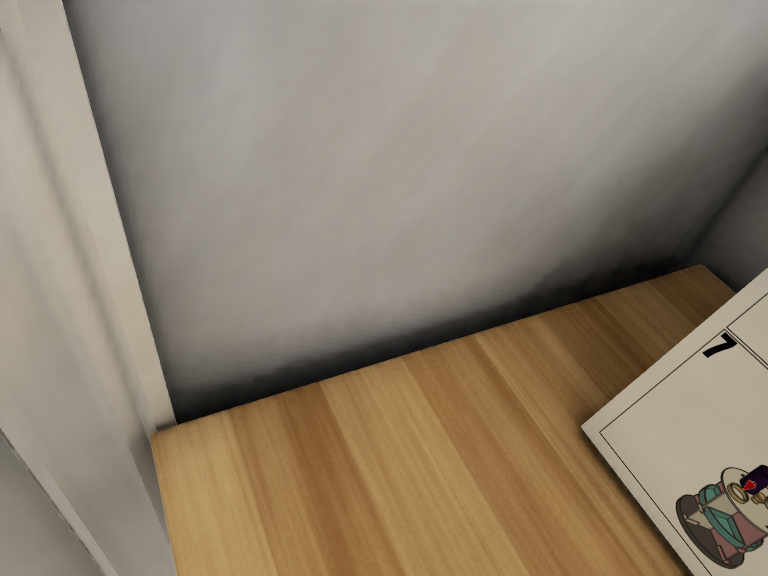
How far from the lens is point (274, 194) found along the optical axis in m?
0.241

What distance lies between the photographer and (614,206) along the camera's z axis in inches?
14.63

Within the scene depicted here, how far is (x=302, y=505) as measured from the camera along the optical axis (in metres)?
0.271

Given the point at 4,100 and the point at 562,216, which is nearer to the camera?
the point at 4,100

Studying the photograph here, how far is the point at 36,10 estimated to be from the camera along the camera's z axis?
0.468 ft

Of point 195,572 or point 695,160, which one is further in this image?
point 695,160

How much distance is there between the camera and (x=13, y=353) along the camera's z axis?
0.742 feet

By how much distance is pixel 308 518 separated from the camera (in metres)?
0.267

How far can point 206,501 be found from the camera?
0.266 m

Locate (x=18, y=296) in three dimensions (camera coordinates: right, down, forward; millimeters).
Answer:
(-140, 3, 207)

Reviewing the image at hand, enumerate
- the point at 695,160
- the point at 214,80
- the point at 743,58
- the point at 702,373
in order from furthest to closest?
the point at 695,160, the point at 743,58, the point at 702,373, the point at 214,80

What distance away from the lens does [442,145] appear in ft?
0.865

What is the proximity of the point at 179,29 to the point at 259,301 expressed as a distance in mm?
141

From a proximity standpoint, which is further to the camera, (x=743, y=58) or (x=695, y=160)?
(x=695, y=160)

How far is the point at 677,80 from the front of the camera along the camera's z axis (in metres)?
0.307

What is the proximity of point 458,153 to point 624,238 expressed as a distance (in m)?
0.202

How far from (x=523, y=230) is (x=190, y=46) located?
8.95 inches

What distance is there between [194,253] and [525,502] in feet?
0.689

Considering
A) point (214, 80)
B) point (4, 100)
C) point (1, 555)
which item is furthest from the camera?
point (1, 555)

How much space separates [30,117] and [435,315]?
259 millimetres

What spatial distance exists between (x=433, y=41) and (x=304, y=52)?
5.5cm

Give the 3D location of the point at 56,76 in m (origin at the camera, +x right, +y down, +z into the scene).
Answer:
(-0.094, -0.060, 0.155)

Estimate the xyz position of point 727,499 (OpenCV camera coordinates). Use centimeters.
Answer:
(16.5, 10.2, 26.1)
